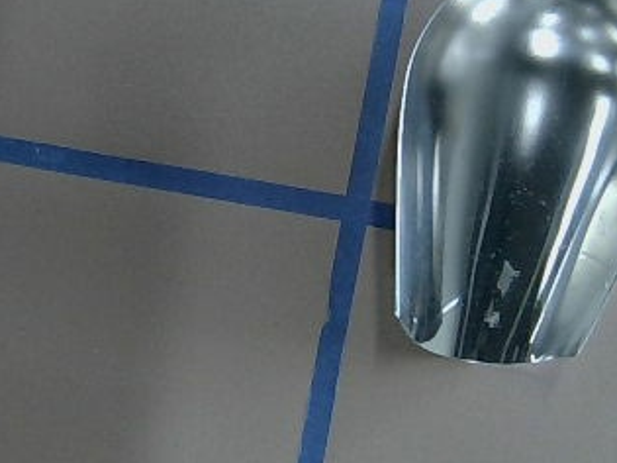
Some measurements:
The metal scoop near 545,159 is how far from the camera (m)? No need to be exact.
0.33 metres.
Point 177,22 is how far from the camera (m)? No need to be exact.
0.35 metres.
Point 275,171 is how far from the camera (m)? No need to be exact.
0.35 metres.
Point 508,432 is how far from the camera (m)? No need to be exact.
0.36 metres.
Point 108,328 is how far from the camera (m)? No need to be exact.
0.34 metres.
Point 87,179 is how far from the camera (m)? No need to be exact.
0.35 metres.
